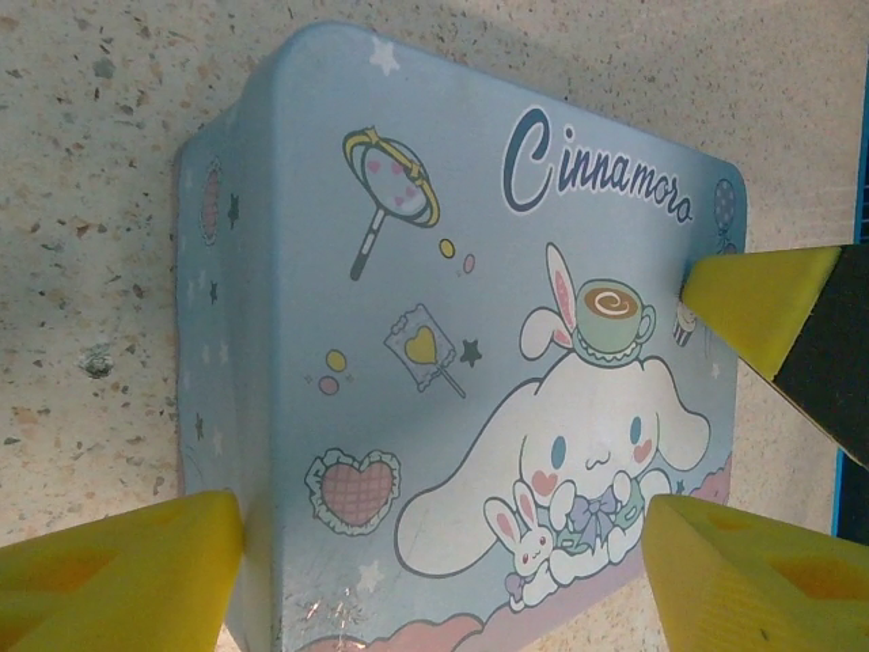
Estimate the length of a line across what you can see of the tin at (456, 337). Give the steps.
Physical size ≈ 14.5 cm
Opposite edges: (179, 337), (689, 337)
Size in pixels = 689 - 179 = 510 px
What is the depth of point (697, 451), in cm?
17.4
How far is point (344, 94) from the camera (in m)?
0.085
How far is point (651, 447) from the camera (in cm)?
15.5
